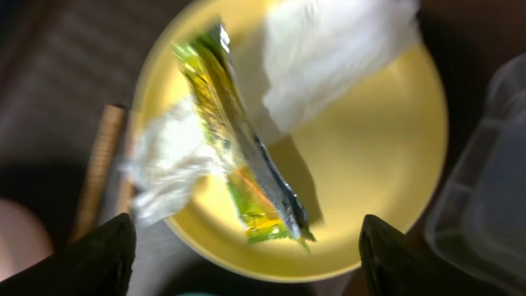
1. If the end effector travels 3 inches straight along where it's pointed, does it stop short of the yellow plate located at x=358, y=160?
yes
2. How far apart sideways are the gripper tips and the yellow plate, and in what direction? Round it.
right: 3 inches
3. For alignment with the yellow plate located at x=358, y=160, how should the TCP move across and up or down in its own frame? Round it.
right: 3 inches, then down: 1 inch
